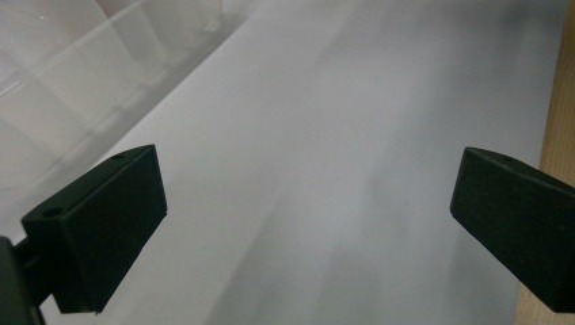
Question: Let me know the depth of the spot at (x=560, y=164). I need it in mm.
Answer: ~146 millimetres

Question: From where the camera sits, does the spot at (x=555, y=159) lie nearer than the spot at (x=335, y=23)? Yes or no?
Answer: Yes

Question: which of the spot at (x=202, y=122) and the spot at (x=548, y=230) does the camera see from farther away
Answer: The spot at (x=202, y=122)

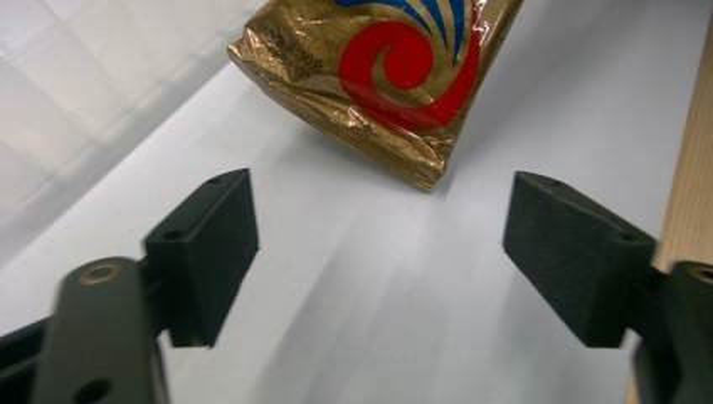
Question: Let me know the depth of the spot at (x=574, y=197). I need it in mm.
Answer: ~83 millimetres

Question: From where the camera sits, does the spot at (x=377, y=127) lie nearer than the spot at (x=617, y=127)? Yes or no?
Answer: Yes

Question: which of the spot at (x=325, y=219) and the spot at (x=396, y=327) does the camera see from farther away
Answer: The spot at (x=325, y=219)

